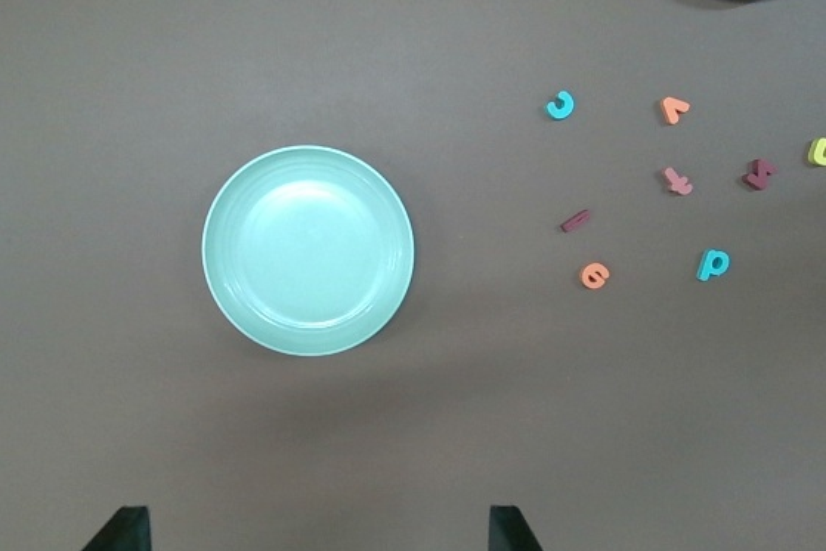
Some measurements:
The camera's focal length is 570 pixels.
The width of the green plate is 7.7 inches.
In this image, the depth of the green plate is roughly 21.8 inches.
